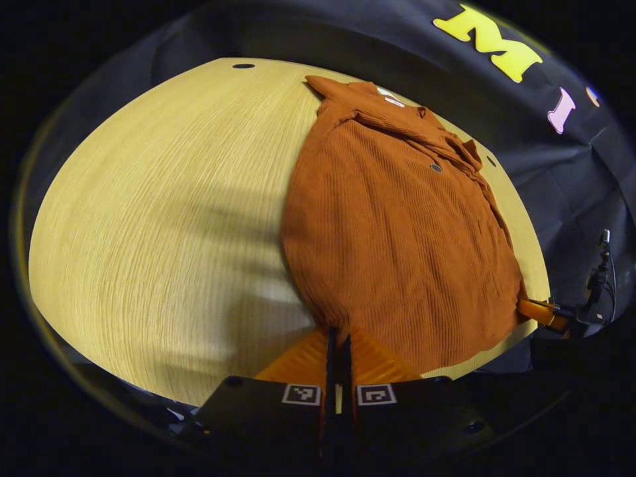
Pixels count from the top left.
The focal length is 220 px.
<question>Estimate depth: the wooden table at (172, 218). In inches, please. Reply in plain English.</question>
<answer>Estimated at 5.5 inches.</answer>
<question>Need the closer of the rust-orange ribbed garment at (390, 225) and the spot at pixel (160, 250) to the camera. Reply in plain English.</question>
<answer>The closer one is the spot at pixel (160, 250).</answer>
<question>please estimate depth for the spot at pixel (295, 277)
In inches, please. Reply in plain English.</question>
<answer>Maybe 5.8 inches.</answer>
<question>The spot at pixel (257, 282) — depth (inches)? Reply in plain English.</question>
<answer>5.6 inches, roughly.</answer>
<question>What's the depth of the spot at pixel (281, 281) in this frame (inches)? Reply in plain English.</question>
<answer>I'd say 5.8 inches.</answer>
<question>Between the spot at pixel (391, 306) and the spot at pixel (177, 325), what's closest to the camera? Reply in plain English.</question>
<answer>The spot at pixel (177, 325) is nearer.</answer>
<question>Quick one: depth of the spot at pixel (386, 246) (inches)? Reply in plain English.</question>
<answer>Around 7.1 inches.</answer>
